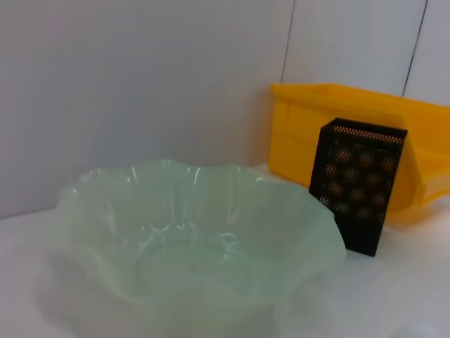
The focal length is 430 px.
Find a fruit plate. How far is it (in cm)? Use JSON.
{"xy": [85, 204], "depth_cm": 34.3}
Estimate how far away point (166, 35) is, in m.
0.445
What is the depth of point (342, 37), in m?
0.670
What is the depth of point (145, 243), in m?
0.373
